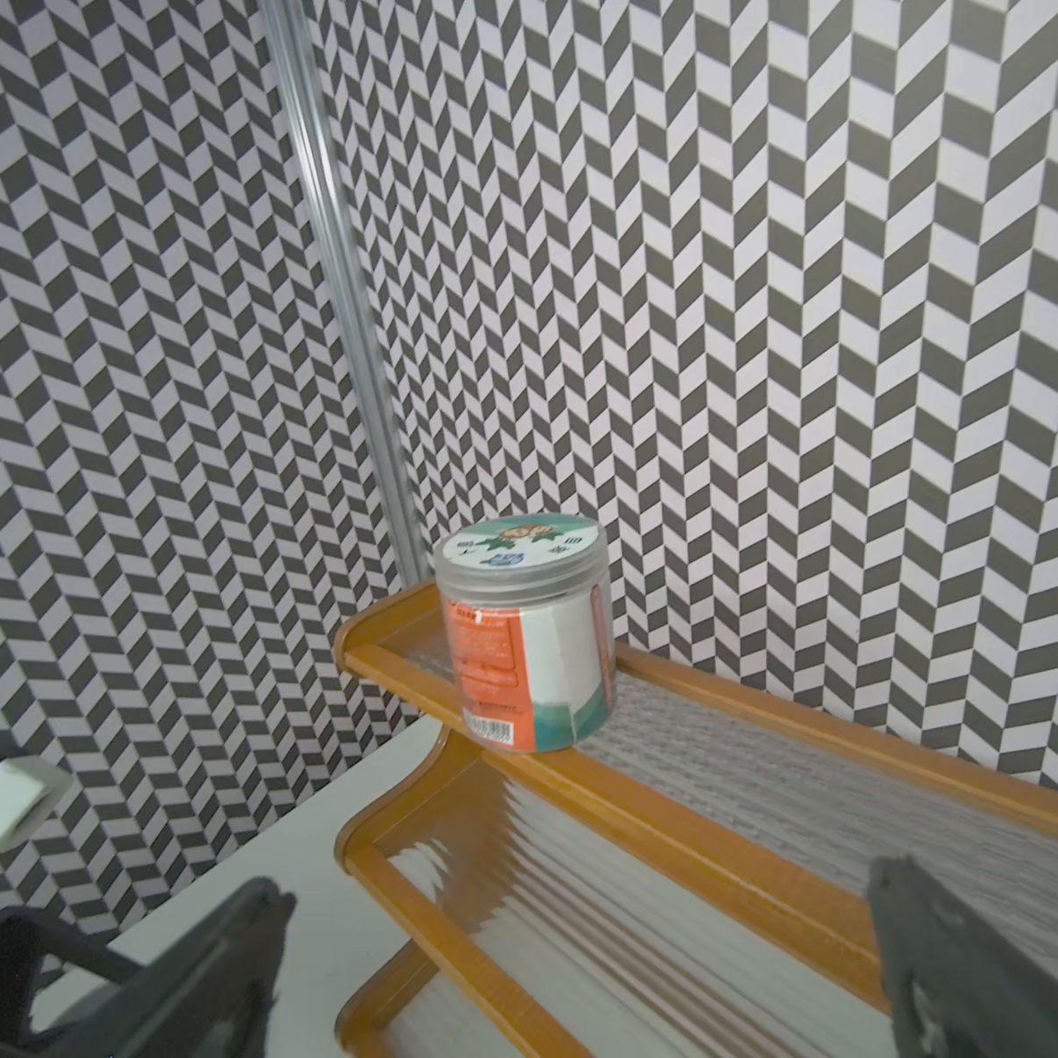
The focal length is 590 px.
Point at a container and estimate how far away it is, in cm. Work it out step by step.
Location: (519, 570)
Edge pixels: (450, 645), (610, 622)
Apparent size = sqrt((610 - 450)**2 + (645 - 622)**2) = 162 px
Real size ~ 7.5 cm
Depth = focal length * real size / apparent size = 590 * 7.5 / 162 = 27.3 cm
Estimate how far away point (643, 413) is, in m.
0.527
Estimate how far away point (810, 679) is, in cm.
51.3
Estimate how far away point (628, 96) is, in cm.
43.6
